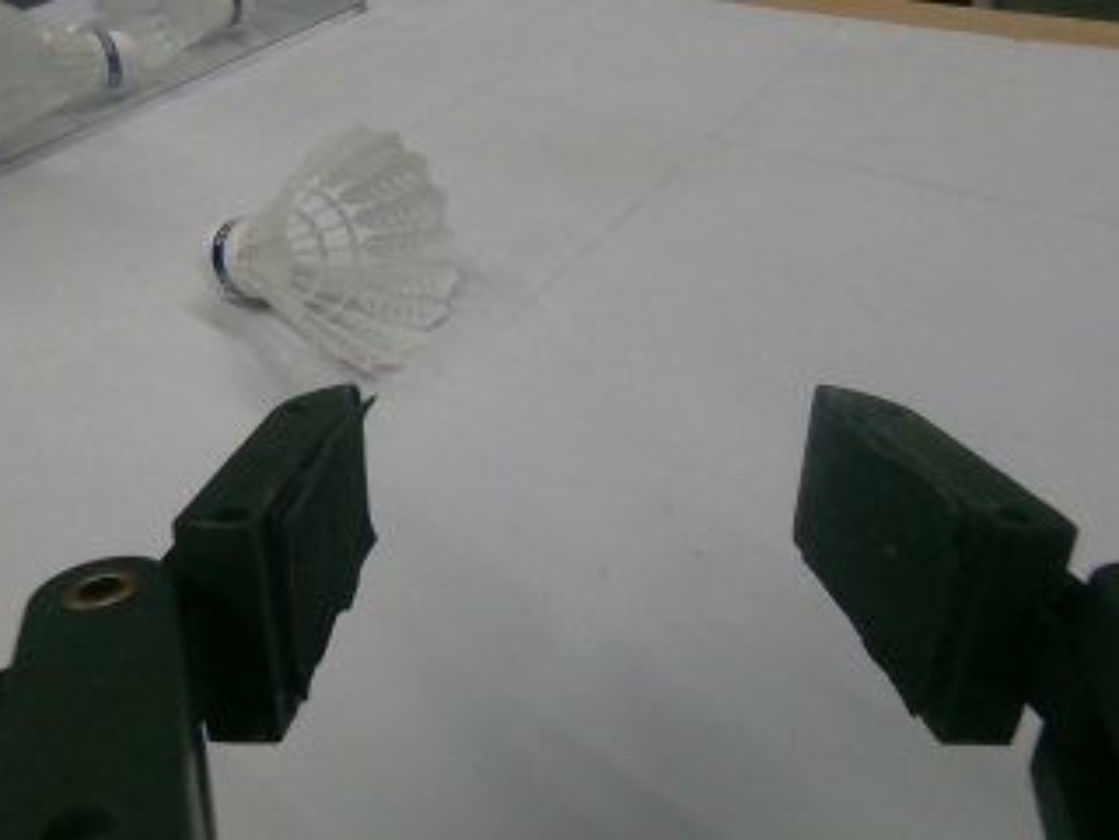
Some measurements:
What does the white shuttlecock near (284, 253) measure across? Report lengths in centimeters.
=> About 5.5 cm, judging by the image.
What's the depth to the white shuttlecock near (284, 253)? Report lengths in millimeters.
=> Roughly 201 mm.
